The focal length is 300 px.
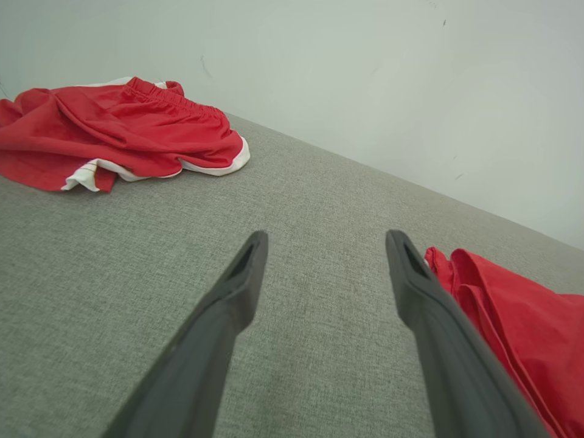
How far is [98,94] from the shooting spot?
0.33 m

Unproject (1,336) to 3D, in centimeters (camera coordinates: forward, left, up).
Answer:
(14.8, 13.8, -5.6)

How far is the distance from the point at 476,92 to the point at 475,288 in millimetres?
466

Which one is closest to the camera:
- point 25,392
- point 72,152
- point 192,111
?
point 25,392

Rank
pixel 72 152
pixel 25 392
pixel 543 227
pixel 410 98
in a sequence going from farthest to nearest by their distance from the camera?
1. pixel 543 227
2. pixel 410 98
3. pixel 72 152
4. pixel 25 392

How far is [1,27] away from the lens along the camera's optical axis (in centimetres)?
58.1

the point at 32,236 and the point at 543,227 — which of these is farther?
the point at 543,227

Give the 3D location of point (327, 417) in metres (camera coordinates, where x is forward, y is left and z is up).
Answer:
(0.154, -0.018, -0.102)

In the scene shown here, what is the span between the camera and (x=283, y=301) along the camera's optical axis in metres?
0.19

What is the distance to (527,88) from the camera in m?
0.49

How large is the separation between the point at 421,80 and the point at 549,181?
0.36 metres

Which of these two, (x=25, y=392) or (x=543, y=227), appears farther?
(x=543, y=227)

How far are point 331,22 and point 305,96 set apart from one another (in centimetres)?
13.2

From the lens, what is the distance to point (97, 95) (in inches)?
13.07

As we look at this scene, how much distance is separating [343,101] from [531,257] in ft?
1.32

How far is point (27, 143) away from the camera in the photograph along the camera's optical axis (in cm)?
20.9

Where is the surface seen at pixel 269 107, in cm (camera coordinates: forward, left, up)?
(58.3, 4.5, 22.0)

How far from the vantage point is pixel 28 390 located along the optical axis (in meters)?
0.14

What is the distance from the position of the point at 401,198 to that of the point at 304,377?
10.20 inches

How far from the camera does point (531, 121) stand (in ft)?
1.69

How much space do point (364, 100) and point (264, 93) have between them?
0.19m

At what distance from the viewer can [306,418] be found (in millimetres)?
152

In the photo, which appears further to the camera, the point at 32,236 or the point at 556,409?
the point at 32,236
